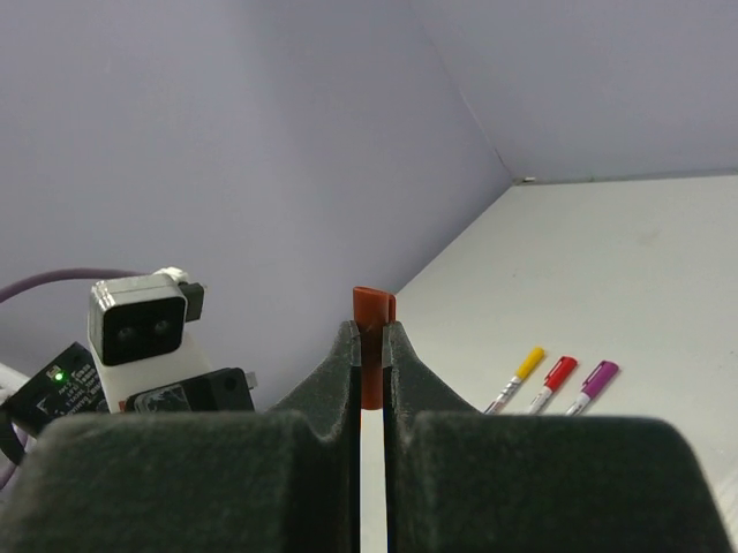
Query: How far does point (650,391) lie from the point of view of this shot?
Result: The depth is 38.0 cm.
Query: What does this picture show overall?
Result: A dark gripper holds a reddish-orange object in front of a white table with three capped markers on it, with some electronic equipment off to the left.
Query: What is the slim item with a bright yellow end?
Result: It is a marker pen with a yellow cap.
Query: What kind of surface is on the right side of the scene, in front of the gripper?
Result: It is a plain white tabletop that meets a pale grey wall.
